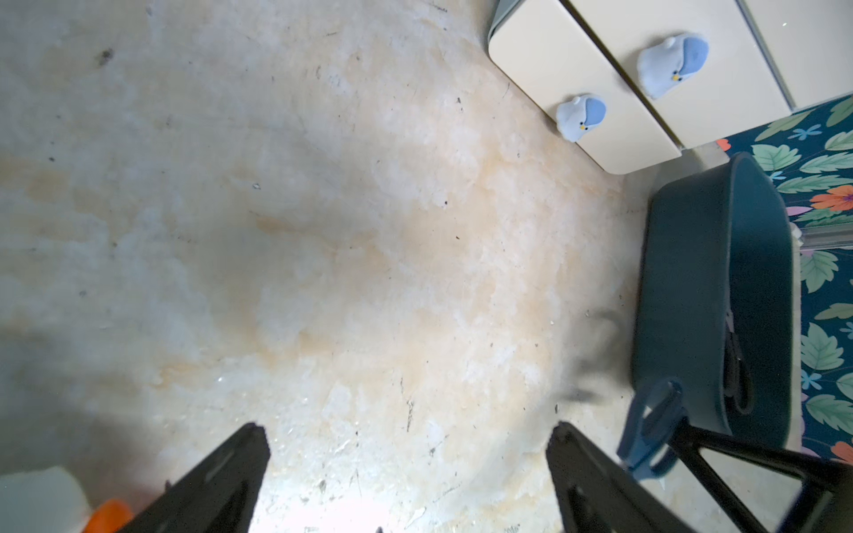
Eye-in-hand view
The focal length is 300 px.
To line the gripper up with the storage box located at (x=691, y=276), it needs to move 22.8 centimetres right.
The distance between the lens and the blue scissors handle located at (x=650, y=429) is 18.9 centimetres.
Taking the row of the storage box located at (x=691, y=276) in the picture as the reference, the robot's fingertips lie below it.
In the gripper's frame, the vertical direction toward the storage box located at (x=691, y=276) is down.
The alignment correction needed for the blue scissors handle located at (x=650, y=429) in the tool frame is 15.0 centimetres right and 8.3 centimetres down.
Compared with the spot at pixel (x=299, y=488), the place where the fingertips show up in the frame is higher.
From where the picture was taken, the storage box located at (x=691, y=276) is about 24.4 centimetres away.
